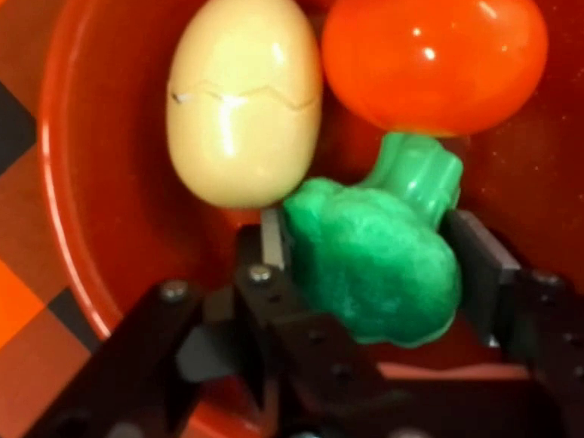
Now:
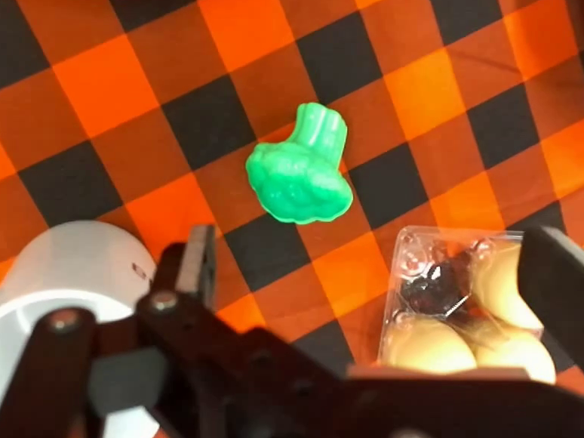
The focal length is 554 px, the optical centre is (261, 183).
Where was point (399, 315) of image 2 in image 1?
out of view
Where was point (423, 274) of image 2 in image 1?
out of view
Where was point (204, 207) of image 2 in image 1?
out of view
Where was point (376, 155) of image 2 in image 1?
out of view
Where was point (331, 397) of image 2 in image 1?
on the gripper
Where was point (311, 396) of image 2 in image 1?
on the gripper
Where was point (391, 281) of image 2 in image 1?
out of view
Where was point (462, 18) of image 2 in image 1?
out of view
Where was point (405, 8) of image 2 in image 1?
out of view
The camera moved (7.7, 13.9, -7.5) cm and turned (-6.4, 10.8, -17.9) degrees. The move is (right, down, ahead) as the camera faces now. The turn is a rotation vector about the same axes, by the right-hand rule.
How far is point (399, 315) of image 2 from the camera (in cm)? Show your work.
Same point in image 1: out of view, so can't triangulate
Depth ≈ 33.6 cm
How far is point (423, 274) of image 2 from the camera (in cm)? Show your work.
Same point in image 1: out of view, so can't triangulate
Depth ≈ 33.8 cm
